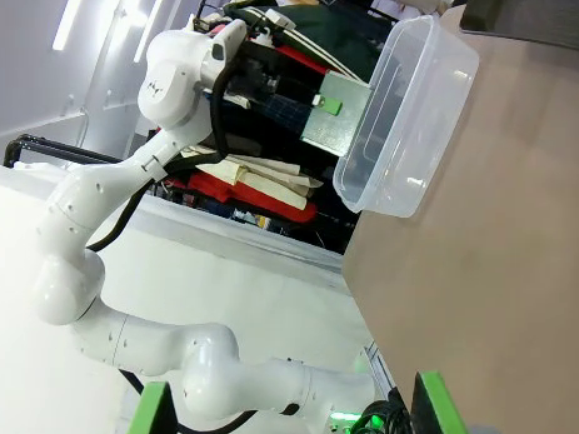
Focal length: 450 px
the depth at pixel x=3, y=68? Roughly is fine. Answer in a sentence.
Relative to the camera, pixel x=3, y=68 sits at a depth of 219 cm.
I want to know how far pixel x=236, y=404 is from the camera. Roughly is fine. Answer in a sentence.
Pixel x=236, y=404 is at a depth of 80 cm.
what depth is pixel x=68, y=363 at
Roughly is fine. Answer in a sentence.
From where the picture was taken, pixel x=68, y=363 is about 200 cm away.
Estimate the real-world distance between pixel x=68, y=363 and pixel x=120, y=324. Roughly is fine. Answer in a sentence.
The estimated distance from pixel x=120, y=324 to pixel x=68, y=363 is 153 cm.
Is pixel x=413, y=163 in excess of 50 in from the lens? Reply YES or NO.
NO.
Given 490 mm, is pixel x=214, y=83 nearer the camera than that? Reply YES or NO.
NO.
